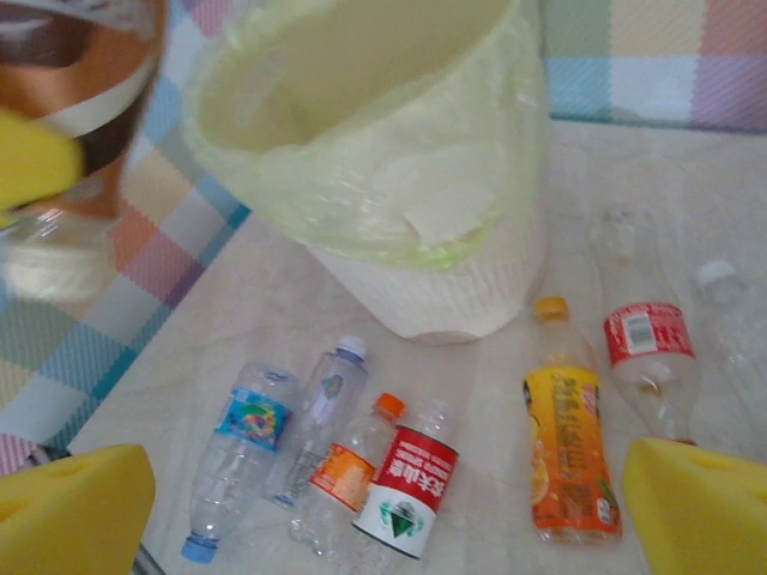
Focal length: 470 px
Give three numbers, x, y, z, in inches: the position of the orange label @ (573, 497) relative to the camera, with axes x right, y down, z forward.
(5.5, 5.9, 13.1)
